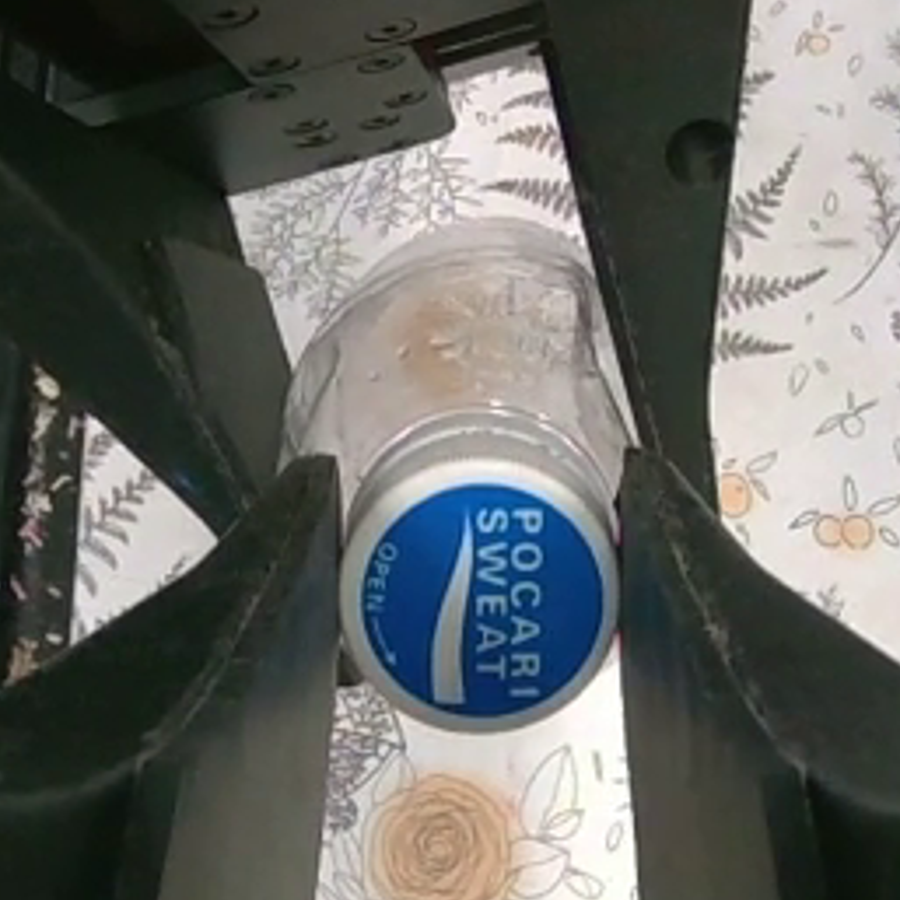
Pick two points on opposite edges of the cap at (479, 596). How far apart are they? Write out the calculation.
Physical span ≈ 2.8 cm
Edges: (479, 442), (479, 730)
Span in the image = 730 - 442 = 288 px
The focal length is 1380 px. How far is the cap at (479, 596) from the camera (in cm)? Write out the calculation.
Depth = focal length · physical span / span in the image = 1380 · 2.8 / 288 = 13.4 cm
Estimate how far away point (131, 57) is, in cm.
17.2
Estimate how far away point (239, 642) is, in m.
0.091
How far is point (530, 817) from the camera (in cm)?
37.0
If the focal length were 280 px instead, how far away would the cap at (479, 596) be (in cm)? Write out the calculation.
Depth = focal length · physical span / span in the image = 280 · 2.8 / 288 = 2.7 cm
